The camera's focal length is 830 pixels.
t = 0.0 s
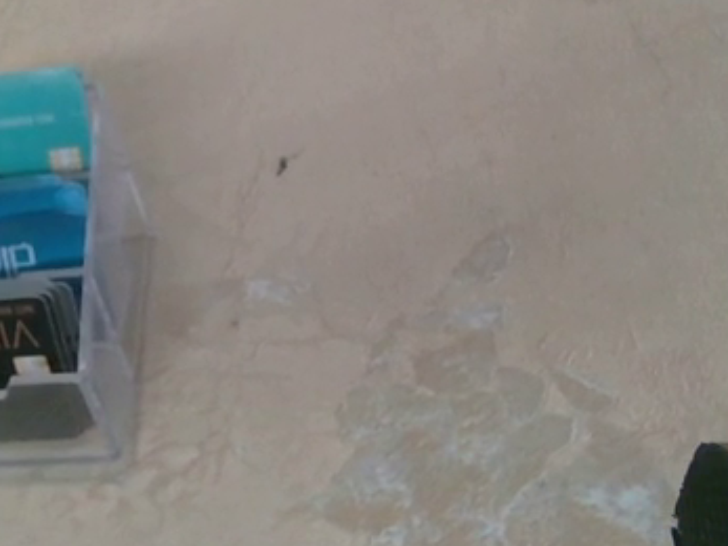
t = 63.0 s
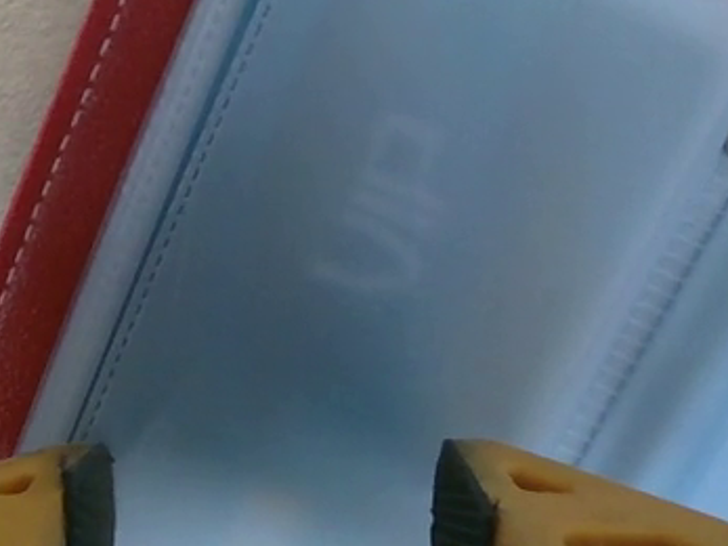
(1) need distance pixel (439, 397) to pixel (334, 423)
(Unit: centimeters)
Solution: ~1.4 cm
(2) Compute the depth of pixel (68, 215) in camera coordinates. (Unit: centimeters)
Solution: ~9.7 cm
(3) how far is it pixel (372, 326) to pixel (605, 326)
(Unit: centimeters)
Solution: ~3.1 cm
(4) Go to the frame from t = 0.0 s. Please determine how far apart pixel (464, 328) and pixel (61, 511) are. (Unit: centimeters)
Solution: ~14.7 cm
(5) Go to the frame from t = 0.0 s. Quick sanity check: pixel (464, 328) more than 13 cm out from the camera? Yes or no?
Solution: yes
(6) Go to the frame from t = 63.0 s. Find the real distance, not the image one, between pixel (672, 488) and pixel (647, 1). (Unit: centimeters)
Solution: ~6.8 cm
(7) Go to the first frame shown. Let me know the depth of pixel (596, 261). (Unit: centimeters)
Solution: ~30.0 cm
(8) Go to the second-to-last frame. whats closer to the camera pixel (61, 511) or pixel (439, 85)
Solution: pixel (61, 511)
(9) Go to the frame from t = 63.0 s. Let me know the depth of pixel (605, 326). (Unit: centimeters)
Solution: ~11.1 cm
